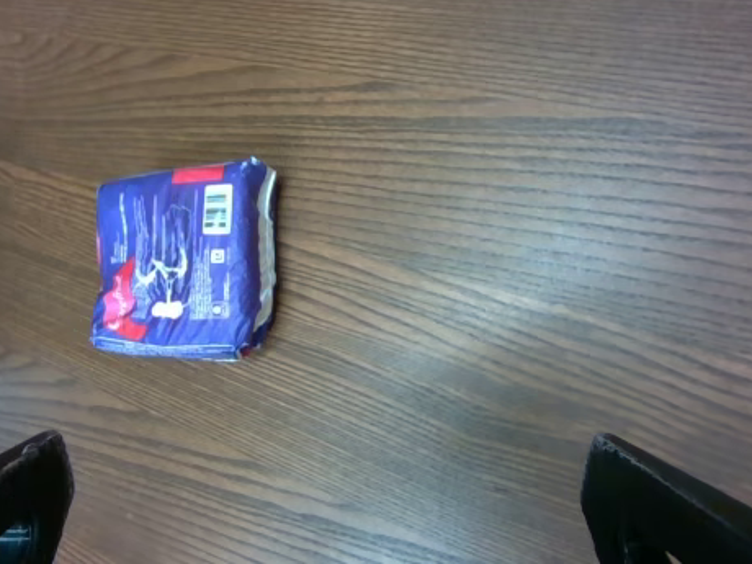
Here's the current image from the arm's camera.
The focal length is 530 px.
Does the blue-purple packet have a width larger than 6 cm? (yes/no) yes
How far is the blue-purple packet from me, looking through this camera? 34.4 cm
